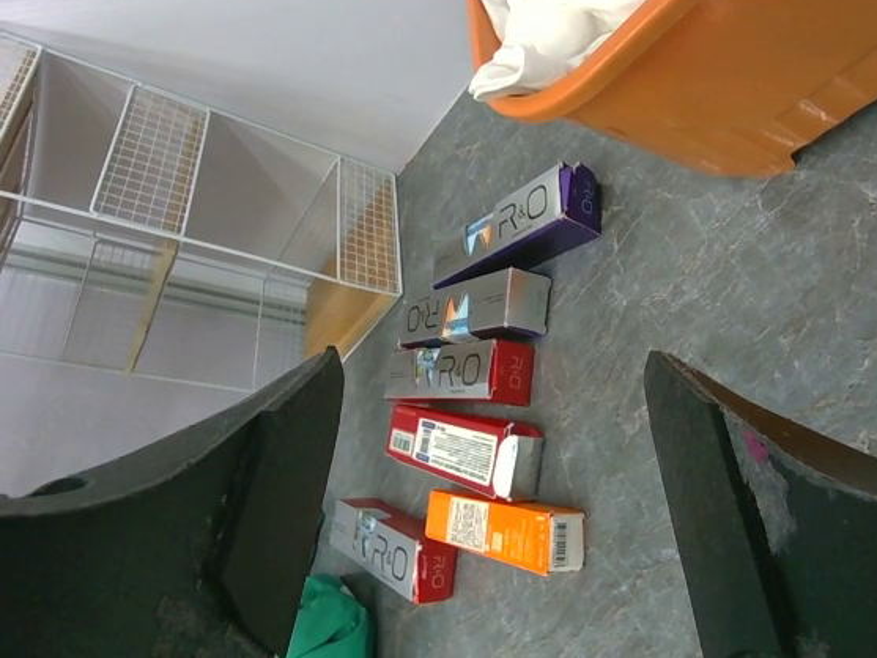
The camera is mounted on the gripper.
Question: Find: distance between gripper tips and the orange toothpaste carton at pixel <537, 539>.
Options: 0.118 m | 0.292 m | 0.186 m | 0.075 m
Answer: 0.292 m

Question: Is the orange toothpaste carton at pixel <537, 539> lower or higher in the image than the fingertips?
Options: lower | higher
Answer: lower

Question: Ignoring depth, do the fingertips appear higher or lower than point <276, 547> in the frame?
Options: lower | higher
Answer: higher

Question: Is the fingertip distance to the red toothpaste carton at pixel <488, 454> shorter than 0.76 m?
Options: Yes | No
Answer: Yes

